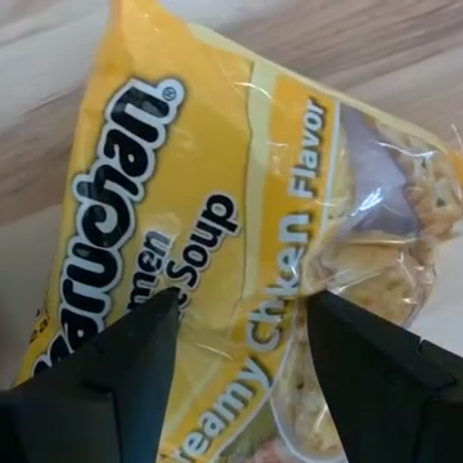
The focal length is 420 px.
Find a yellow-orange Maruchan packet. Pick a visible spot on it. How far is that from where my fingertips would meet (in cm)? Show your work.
Where the fingertips would meet: pixel (237, 308), depth ≈ 11.0 cm
Yellow-orange Maruchan packet: pixel (263, 194), depth ≈ 9.7 cm
Ahead = object depth - fingertip depth = 9.7 - 11.0 = -1.3 cm
Right of the fingertips ≈ 0.5 cm
Down from the fingertips ≈ -2.9 cm
Straight-line distance = sqrt(ahead^2 + right^2 + down^2) = sqrt((-1.3)^2 + 0.5^2 + (-2.9)^2) = 3.2 cm
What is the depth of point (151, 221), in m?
0.099
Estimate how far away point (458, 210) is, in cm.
11.1
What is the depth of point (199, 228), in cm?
10.0
